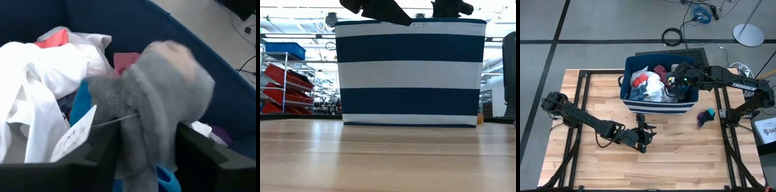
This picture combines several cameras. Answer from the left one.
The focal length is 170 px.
Query: What planar move lines the claw up with the grey garment at 162,91, no forward motion (m)?
Result: right: 0.006, up: 0.029
Query: Estimate the distance between the camera and the grey garment at 162,91. Use m. Digits only.
Result: 0.083
